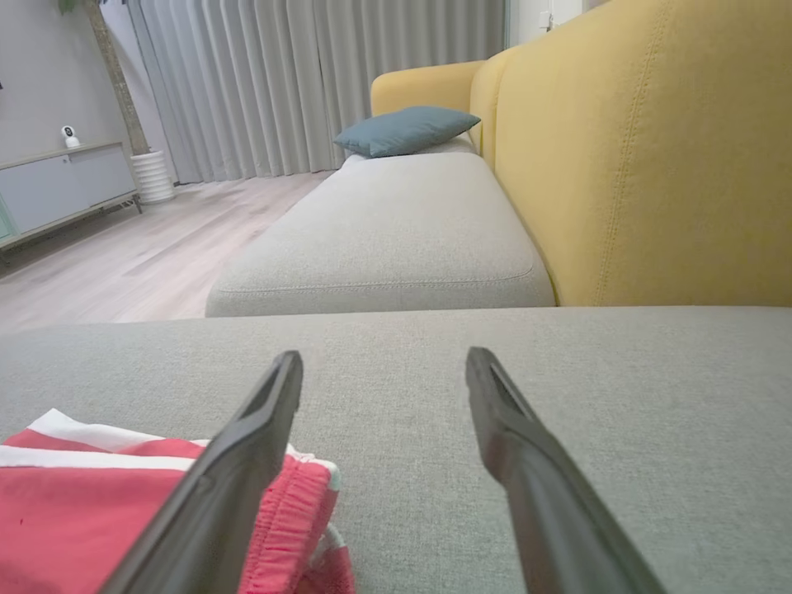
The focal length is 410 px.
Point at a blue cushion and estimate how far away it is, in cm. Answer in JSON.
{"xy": [398, 133], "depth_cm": 155.1}
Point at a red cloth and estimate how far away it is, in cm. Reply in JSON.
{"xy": [93, 485], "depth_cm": 21.3}
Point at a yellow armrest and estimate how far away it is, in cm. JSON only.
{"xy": [434, 85], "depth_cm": 246.7}
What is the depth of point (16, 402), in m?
0.36
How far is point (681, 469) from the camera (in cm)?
22.1
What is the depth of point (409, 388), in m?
0.30
